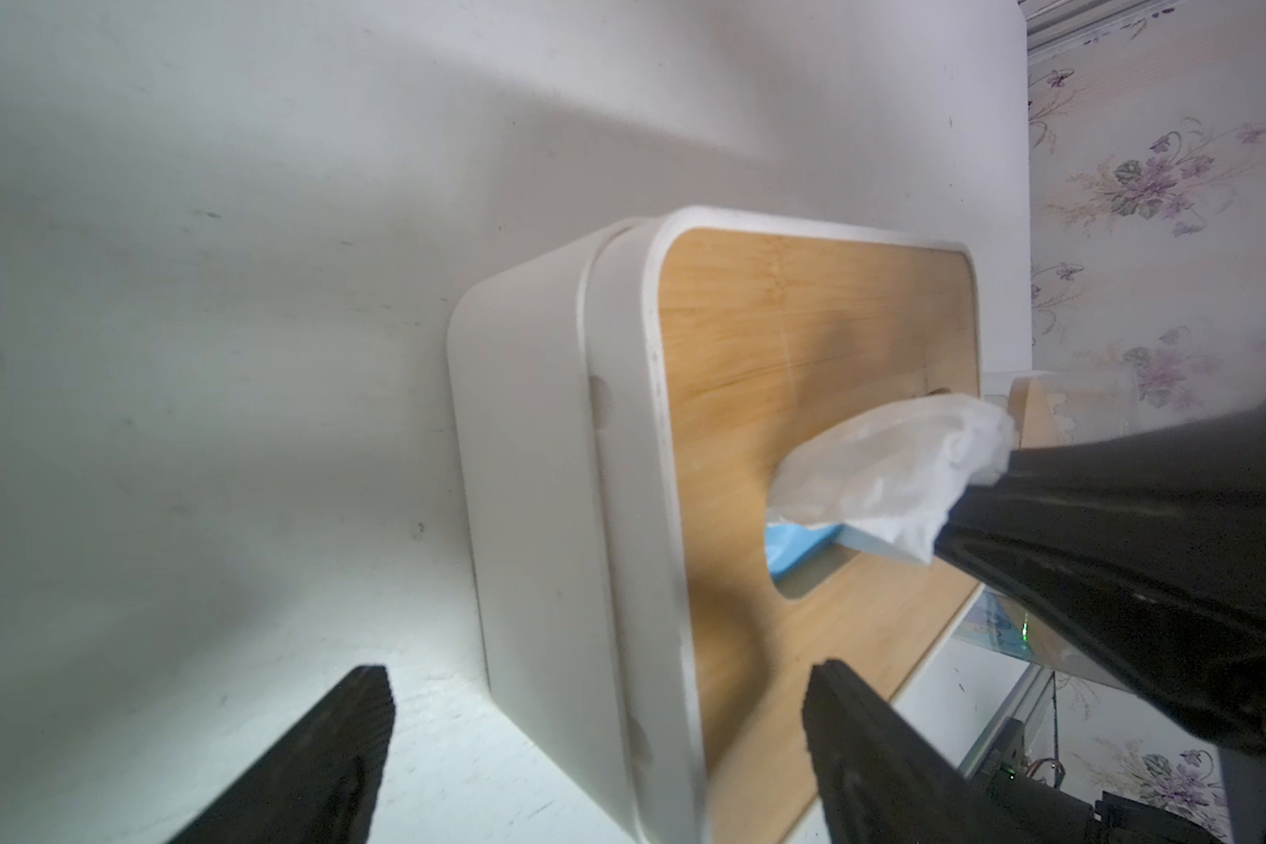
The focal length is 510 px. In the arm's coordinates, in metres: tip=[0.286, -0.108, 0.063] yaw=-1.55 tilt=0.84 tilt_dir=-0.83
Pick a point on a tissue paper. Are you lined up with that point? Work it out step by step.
Tissue paper: pixel (880, 475)
Spot straight below the gripper: (602, 686)
Gap right in the image ≈ 0.047 m
Gap up in the image ≈ 0.036 m
Image right, in the arm's axes = (cos(yaw), sin(yaw)) = (cos(-1.55), sin(-1.55)) = (0.021, -1.000)
Image up, in the arm's axes = (-sin(yaw), cos(yaw)) = (1.000, 0.021)
Move = gap right · image right + gap up · image up = 0.047 · (0.021, -1.000) + 0.036 · (1.000, 0.021) = (0.037, -0.046) m
Goal = tip + move = (0.286, -0.108) + (0.037, -0.046) = (0.323, -0.154) m
Length of the move = √(0.037² + (-0.046)²) = 0.059 m
Lined up (within 0.02 m)? 0.059 ≥ 0.02, so no
